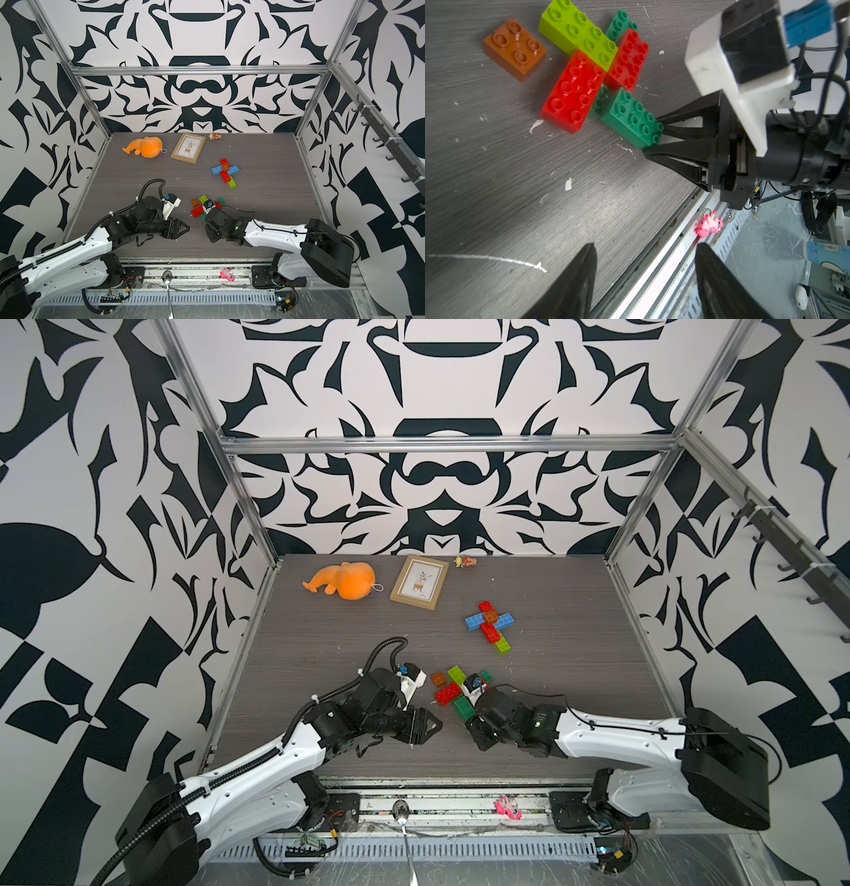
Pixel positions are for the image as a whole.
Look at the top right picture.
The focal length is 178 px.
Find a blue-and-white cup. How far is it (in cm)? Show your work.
Pixel: (835, 256)
Edge pixels: (836, 271), (846, 246)
Apparent span = sqrt((846 - 836)^2 + (271 - 246)^2) = 27 px
Actual span: about 7.9 cm
Depth = focal length * actual span / apparent span = 178 * 7.9 / 27 = 52.1 cm
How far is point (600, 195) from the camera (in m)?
0.197
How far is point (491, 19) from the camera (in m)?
0.152
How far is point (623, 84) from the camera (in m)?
0.187
